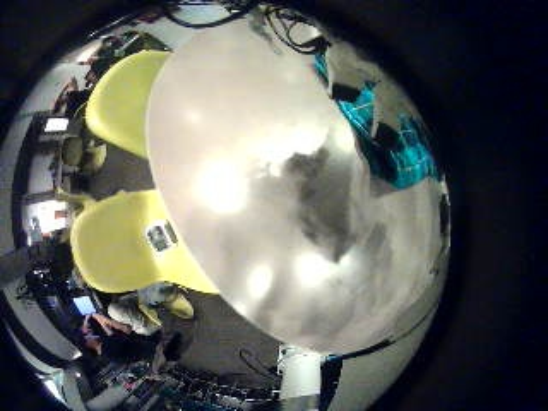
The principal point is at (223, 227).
- Work out how far the surface at column 204, row 187 is from the surface at column 293, row 314. (in metres) A rough figure will do.
- 0.19 m
- Compute the depth of the round table at column 257, row 189 in camera coordinates. (in metres) A rough figure will do.
- 0.12 m
- What distance separates the surface at column 310, row 310 from the round table at column 257, row 189? (in metres) A rough figure will do.
- 0.16 m
- The surface at column 228, row 110: less than 0.07 m from camera?
- No
- I'm wondering how far the surface at column 228, row 110 is from the surface at column 197, row 139. (in metres) A rough figure will do.
- 0.05 m
- From the camera, how far is the surface at column 137, row 254? (in metres) A rough figure will do.
- 0.59 m
